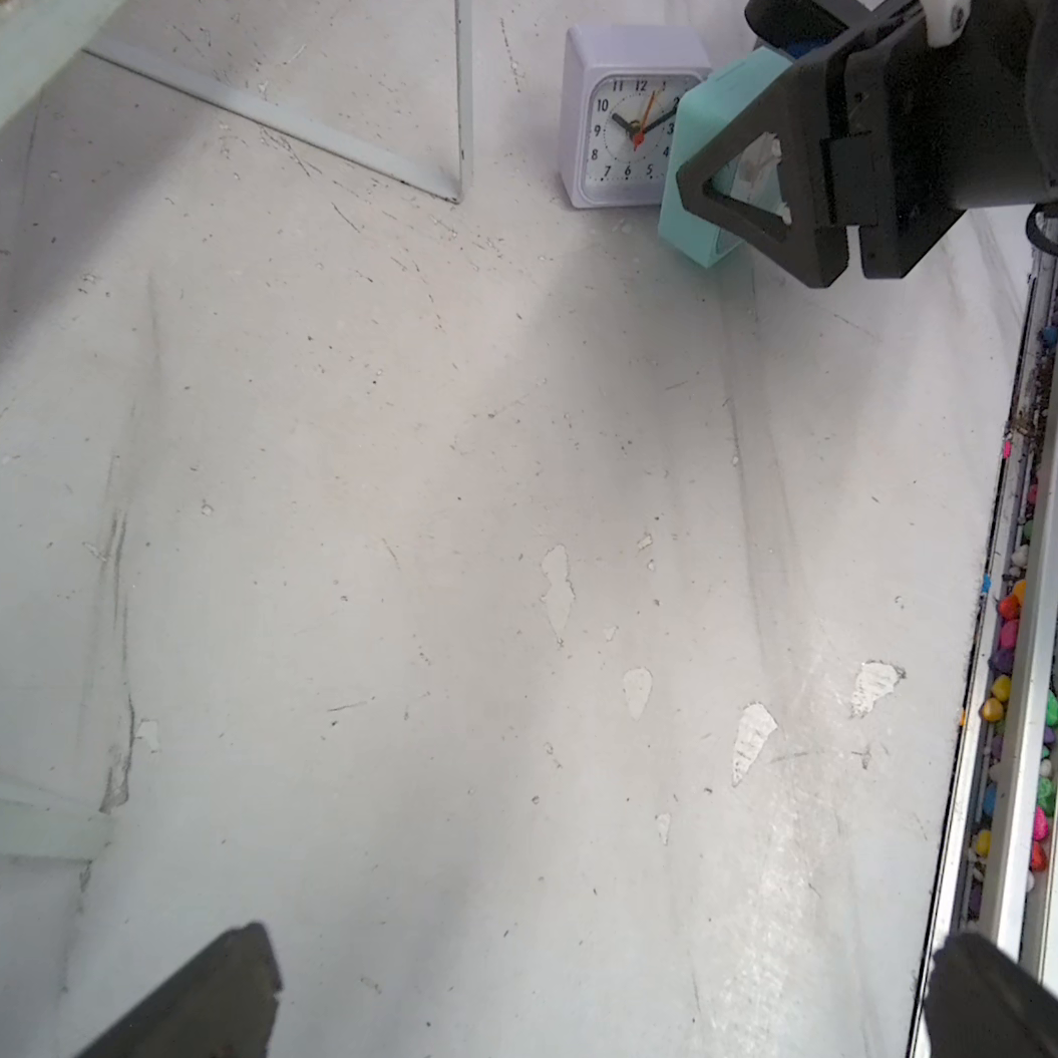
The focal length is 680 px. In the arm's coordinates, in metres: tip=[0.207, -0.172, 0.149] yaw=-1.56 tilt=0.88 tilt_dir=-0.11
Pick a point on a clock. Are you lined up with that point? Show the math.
Clock: pixel (637, 67)
Spot straight below the gripper: (554, 928)
Offset right in the image ≈ 0.022 m
Offset up in the image ≈ 0.307 m
Image right, in the arm's axes = (cos(yaw), sin(yaw)) = (cos(-1.56), sin(-1.56)) = (0.011, -1.000)
Image up, in the arm's axes = (-sin(yaw), cos(yaw)) = (1.000, 0.011)
Move = offset right × image right + offset up × image up = 0.022 × (0.011, -1.000) + 0.307 × (1.000, 0.011) = (0.307, -0.019) m
New position = tip + move = (0.207, -0.172) + (0.307, -0.019) = (0.514, -0.191) m
Distance to move = √(0.307² + (-0.019)²) = 0.308 m
Lined up (within 0.02 m)? 0.308 ≥ 0.02, so no
